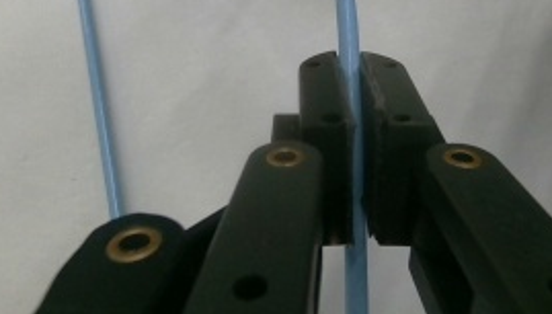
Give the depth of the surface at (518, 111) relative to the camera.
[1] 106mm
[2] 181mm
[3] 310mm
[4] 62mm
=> 2
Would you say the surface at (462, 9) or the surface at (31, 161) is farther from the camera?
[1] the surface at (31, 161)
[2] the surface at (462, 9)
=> 2
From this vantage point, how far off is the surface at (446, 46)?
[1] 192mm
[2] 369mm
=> 1
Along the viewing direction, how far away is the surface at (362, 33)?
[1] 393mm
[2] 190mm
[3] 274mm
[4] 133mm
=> 2
